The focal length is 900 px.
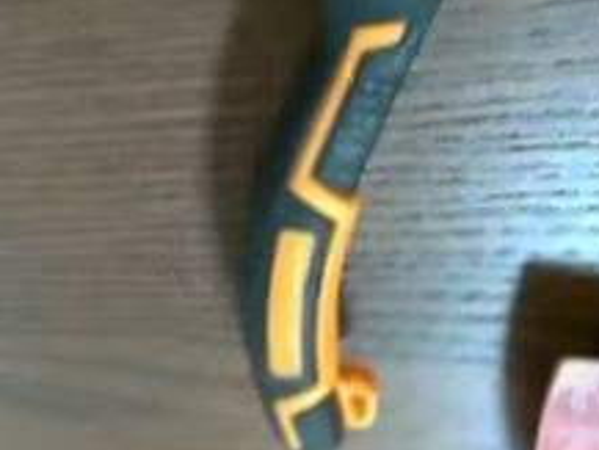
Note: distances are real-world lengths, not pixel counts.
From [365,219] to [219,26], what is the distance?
42 millimetres

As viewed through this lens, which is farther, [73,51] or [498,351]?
[498,351]

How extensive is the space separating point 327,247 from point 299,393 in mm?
29

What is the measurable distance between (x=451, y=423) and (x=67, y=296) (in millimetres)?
78

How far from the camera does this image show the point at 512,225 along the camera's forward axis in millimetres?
151

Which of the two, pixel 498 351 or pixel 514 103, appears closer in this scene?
pixel 514 103

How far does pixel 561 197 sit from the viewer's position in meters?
0.148

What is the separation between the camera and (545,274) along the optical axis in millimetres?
157

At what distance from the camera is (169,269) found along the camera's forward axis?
15.8cm

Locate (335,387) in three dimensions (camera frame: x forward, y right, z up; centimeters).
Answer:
(15.0, 0.6, -2.7)

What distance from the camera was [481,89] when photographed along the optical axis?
13.7cm

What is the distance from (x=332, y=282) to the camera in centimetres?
13.4

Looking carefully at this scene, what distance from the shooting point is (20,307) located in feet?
0.539

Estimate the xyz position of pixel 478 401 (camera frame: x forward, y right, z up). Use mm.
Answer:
(175, 34, -33)

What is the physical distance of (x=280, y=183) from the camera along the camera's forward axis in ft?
0.410

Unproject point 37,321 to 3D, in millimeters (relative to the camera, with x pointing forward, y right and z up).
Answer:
(166, -49, -18)

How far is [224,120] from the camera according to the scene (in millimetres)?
141

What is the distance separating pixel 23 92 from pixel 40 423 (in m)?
0.076

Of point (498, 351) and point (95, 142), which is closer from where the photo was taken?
point (95, 142)

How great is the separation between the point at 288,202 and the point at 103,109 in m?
0.036

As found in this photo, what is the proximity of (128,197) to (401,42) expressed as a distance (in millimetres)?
59
